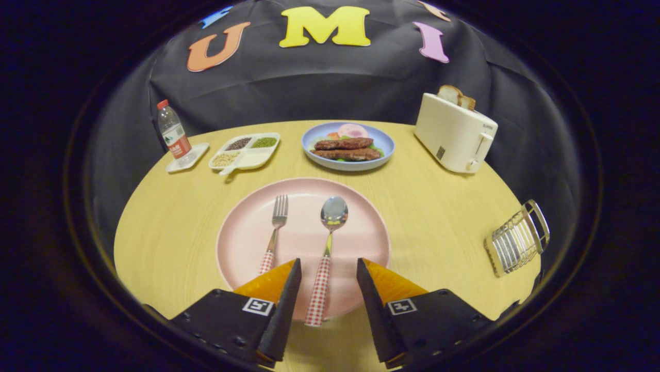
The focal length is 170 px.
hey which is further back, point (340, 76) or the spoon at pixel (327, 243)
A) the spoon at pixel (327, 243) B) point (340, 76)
B
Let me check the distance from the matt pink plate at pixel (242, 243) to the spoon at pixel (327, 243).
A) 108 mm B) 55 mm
A
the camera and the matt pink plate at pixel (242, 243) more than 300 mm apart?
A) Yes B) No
B
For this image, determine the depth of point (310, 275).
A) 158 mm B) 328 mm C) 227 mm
A
